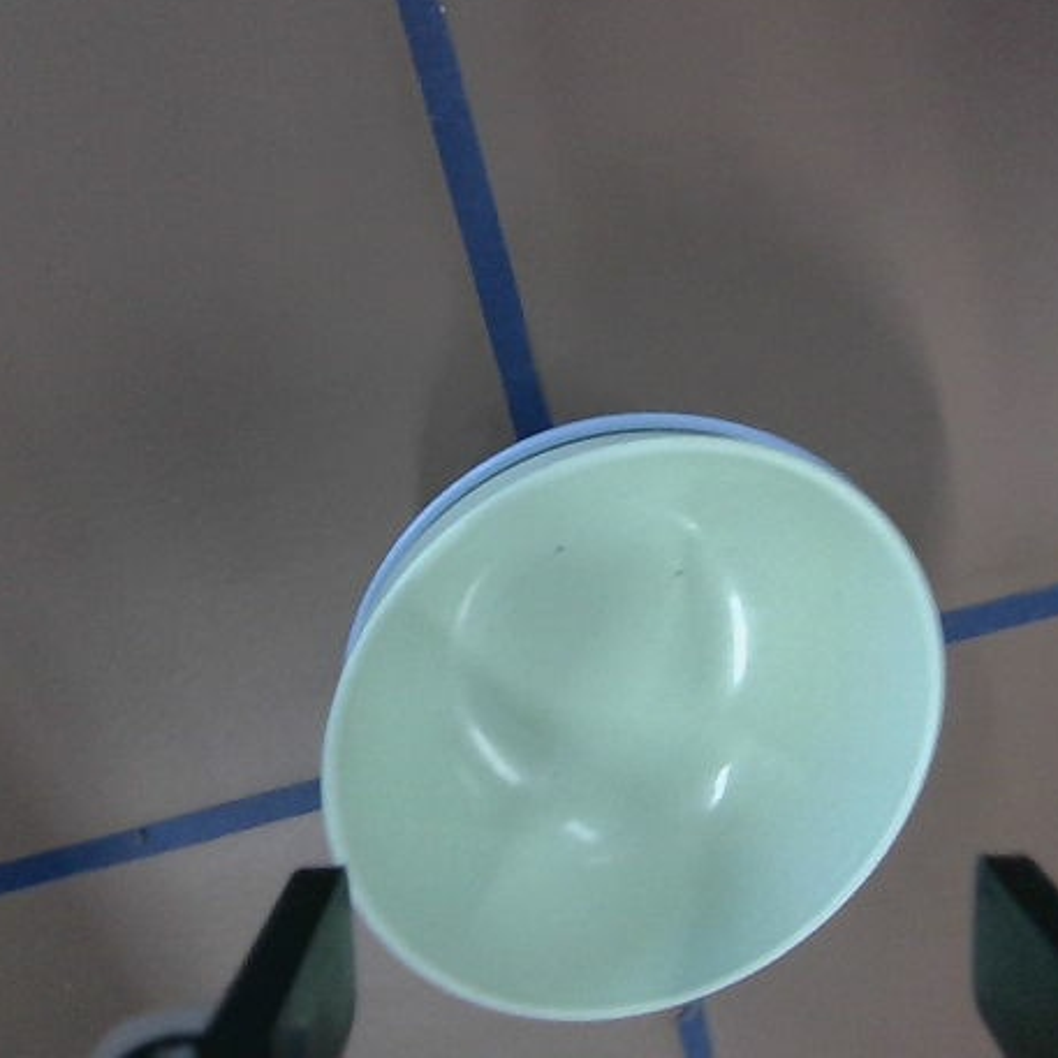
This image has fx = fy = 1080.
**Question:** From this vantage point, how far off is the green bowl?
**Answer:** 29.5 cm.

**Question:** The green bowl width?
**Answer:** 13.4 cm.

